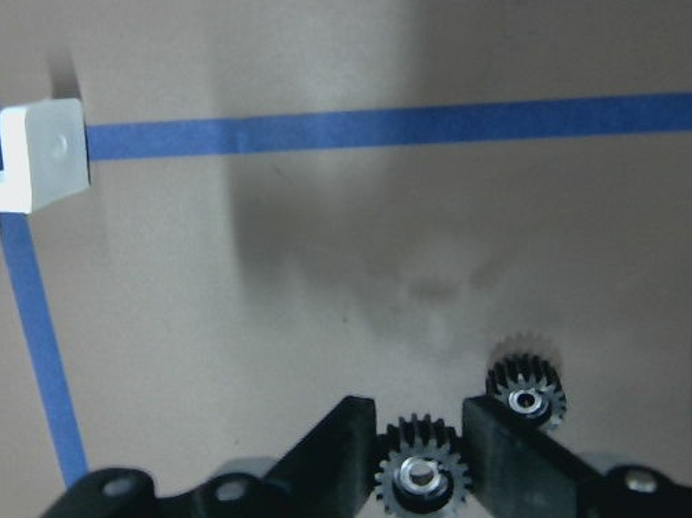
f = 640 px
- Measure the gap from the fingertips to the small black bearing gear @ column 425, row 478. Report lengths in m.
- 0.020 meters
